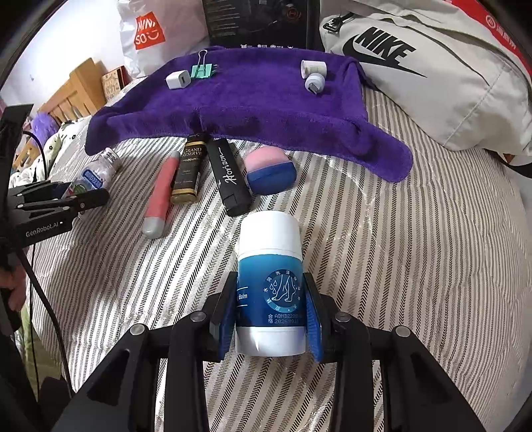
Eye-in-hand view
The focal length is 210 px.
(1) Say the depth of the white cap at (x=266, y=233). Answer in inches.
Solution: 4.1 in, roughly.
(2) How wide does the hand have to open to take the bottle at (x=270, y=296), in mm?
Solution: 32 mm
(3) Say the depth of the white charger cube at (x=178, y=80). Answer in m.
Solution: 0.230 m or so.
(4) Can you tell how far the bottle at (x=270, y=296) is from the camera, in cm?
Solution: 8.8 cm or so.
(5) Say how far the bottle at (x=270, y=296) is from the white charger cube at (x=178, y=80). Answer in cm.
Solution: Close to 32.3 cm.
